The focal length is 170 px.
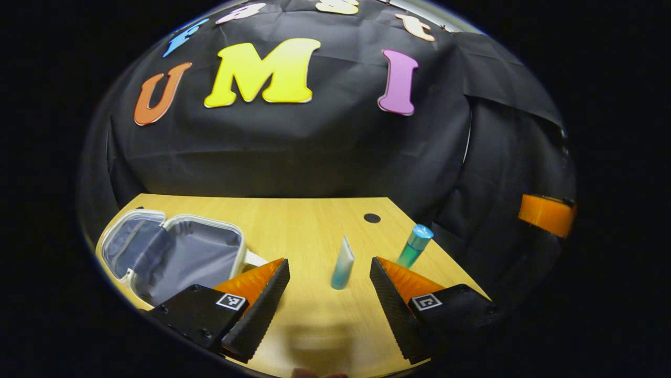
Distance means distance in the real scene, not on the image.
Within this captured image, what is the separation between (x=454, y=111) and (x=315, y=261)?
809mm

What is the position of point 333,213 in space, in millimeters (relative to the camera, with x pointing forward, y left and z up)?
(486, 4, -71)

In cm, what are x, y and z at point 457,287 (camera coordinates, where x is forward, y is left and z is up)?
(6.4, -7.4, -6.5)

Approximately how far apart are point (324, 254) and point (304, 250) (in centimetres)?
4.5

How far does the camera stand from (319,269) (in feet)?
0.96

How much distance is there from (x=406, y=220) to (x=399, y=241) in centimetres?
11.8

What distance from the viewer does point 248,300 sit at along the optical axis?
0.07 meters

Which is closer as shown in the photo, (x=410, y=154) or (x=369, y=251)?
(x=369, y=251)

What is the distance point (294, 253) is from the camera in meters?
0.33

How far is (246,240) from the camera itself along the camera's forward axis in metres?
0.33

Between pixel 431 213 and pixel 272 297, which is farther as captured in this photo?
pixel 431 213

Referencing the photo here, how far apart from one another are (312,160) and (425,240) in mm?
404

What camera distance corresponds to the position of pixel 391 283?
0.09 metres

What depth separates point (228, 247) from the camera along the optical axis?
0.28 metres

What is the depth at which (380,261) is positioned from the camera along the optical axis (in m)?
0.13

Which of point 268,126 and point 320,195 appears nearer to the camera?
point 268,126

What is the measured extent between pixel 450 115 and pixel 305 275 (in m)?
0.81

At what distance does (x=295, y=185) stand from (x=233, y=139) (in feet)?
0.85

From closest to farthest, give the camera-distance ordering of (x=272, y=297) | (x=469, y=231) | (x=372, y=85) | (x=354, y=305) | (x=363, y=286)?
(x=272, y=297) < (x=354, y=305) < (x=363, y=286) < (x=372, y=85) < (x=469, y=231)

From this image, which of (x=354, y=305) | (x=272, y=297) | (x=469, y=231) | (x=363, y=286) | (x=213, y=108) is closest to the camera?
(x=272, y=297)

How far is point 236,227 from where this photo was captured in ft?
0.89

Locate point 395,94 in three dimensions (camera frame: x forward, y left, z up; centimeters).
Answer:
(45.6, -20.8, 37.6)

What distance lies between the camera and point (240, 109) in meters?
0.37
